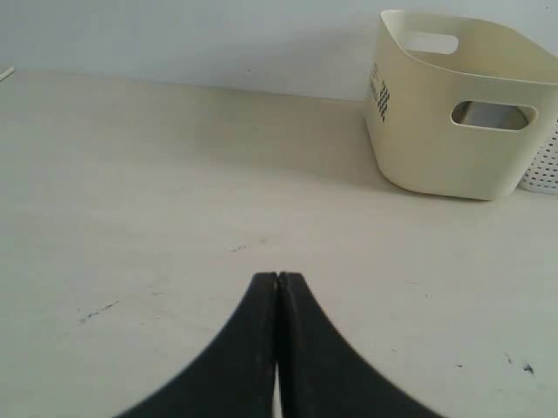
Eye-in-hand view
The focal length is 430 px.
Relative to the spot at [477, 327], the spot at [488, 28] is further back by twenty-five centimetres.
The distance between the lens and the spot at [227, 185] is forty-six centimetres.
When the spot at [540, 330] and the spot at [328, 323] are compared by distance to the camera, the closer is the spot at [328, 323].
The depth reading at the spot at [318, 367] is seven centimetres.
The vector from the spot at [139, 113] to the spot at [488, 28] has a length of forty-eight centimetres.
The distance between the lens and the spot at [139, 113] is fifty-seven centimetres.
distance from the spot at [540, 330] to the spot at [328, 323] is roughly thirty-three centimetres
